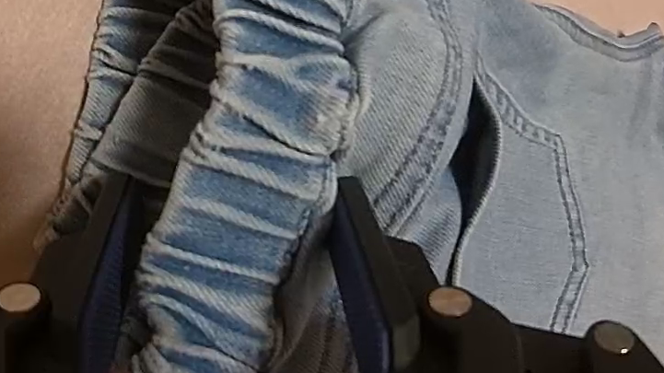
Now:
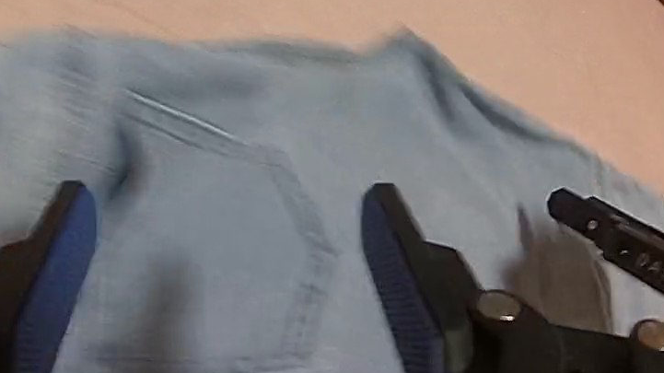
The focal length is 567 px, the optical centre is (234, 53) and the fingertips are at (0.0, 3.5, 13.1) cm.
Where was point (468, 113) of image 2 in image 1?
out of view
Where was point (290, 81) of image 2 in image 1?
[574, 59]
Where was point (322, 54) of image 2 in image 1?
[599, 35]
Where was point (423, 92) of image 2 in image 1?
[659, 97]
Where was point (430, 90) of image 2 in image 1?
out of view
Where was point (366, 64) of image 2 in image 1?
[626, 56]
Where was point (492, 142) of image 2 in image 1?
out of view
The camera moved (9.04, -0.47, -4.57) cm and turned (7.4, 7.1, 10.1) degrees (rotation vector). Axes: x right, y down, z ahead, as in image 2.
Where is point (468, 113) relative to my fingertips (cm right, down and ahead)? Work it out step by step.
Match in image 1: out of view, so can't triangulate
Depth ≈ 31.2 cm
Right of the camera ≈ 13.8 cm
Down from the camera ≈ 3.5 cm
Offset = (right, down, depth) − fingertips = (13.8, 3.5, 31.2) − (0.0, 3.5, 13.1) = (13.8, 0.0, 18.1) cm
Between the fingers? no
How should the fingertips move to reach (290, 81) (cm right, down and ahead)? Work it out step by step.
Match in image 1: (574, 59)
Lens distortion: too large to triangulate
Depth ≈ 27.0 cm
Right of the camera = (x − centre x) × depth / focal length = (290 − 234) × 27.0 / 567 = 2.7 cm
Down from the camera = (y − centre y) × depth / focal length = (81 − 53) × 27.0 / 567 = 1.3 cm
Offset = (right, down, depth) − fingertips = (2.7, 1.3, 27.0) − (0.0, 3.5, 13.1) = (2.7, -2.2, 13.9) cm
Between the fingers? no
